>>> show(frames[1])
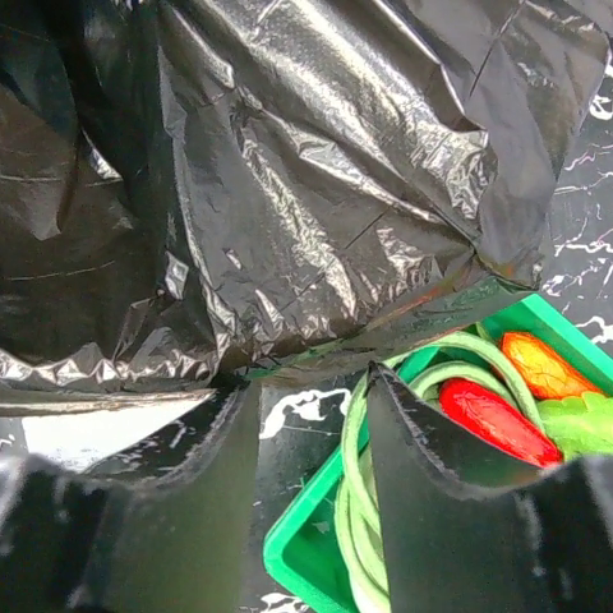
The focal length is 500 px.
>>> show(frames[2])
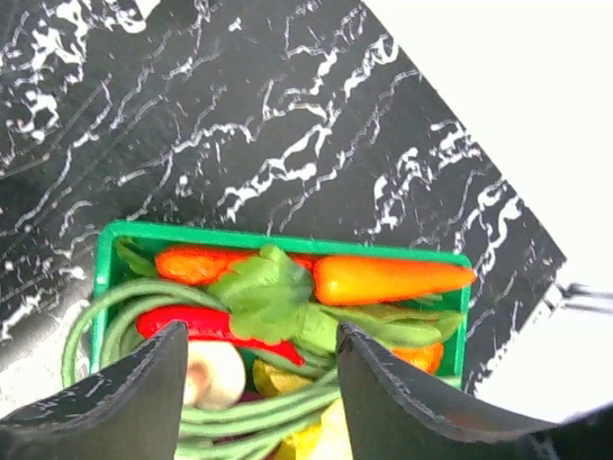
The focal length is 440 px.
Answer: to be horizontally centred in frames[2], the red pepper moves right.
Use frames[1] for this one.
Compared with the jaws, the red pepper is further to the right in the image.
